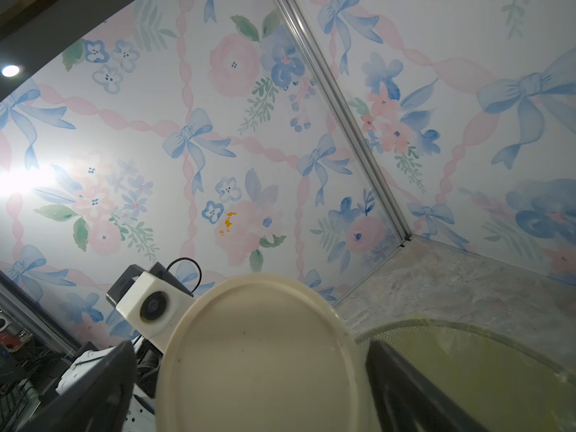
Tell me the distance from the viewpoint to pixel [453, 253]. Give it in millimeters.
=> 728 mm
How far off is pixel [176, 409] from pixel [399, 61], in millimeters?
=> 638 mm
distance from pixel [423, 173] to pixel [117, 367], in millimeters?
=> 734 mm
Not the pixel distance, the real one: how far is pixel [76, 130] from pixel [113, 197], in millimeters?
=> 162 mm
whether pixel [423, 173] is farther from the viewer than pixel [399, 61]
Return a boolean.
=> true
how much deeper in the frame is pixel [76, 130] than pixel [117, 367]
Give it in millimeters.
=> 431 mm
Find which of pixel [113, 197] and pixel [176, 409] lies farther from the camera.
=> pixel [113, 197]
